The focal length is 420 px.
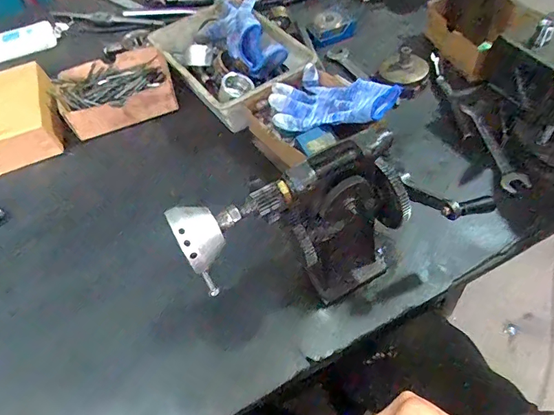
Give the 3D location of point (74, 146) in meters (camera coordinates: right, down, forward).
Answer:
(-0.304, -0.092, 0.635)

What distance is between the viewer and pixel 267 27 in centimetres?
66.3

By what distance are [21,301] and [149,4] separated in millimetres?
622

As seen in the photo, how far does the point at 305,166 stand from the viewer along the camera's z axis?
1.101 feet

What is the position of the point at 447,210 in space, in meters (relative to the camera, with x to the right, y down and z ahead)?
(0.153, 0.003, 0.368)

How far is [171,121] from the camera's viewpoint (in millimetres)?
654

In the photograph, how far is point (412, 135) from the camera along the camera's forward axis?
57.4 cm

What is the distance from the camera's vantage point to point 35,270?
1.858 feet

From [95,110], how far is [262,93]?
253mm

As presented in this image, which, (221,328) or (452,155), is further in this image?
(452,155)

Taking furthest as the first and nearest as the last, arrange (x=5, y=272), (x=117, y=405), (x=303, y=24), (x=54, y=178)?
(x=303, y=24) > (x=54, y=178) > (x=5, y=272) > (x=117, y=405)

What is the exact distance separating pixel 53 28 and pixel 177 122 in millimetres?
391

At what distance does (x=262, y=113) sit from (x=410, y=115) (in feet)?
0.698

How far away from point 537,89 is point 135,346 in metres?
0.550

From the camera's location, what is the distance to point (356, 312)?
444 mm

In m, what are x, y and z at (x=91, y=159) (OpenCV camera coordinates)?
(-0.279, -0.073, 0.633)

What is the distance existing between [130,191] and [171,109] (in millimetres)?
141

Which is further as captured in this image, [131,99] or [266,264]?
[131,99]

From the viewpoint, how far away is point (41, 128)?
594 millimetres

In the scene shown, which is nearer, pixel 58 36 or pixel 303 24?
pixel 303 24

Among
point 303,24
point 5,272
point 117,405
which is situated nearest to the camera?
point 117,405

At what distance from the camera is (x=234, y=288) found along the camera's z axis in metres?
0.455

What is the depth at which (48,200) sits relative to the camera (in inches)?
23.68
